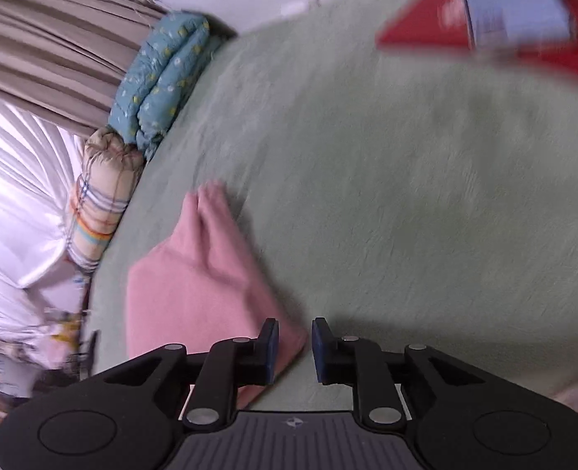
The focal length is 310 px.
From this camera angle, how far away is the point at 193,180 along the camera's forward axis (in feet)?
1.721

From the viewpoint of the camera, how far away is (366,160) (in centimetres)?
20.9

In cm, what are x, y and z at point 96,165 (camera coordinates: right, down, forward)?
(-90.5, -33.8, 123.1)

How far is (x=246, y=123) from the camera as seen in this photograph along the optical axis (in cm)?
42.3

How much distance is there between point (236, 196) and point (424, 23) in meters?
0.264

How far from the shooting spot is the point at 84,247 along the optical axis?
135.9cm

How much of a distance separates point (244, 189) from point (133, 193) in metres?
1.147

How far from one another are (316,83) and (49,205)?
6.641 feet

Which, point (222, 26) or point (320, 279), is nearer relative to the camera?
point (320, 279)

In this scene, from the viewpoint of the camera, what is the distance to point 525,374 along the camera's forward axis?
0.091m

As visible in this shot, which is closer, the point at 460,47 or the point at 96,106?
the point at 460,47

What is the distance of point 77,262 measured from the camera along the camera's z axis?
4.611ft

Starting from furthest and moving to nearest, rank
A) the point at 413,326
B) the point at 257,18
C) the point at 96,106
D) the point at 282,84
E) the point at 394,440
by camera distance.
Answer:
1. the point at 96,106
2. the point at 257,18
3. the point at 282,84
4. the point at 413,326
5. the point at 394,440

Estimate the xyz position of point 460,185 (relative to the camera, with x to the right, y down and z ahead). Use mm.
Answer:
(95, -29, 152)

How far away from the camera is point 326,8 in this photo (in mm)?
410

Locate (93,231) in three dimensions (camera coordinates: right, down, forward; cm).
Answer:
(-97.8, -3.4, 132.6)

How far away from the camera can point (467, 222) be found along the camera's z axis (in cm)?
14.3

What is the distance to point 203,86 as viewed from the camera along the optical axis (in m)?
0.965

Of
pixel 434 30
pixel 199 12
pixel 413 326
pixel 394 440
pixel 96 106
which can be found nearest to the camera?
pixel 394 440

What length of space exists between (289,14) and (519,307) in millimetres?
690

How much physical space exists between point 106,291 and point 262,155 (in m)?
0.919

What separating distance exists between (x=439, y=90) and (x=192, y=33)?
51.74 inches
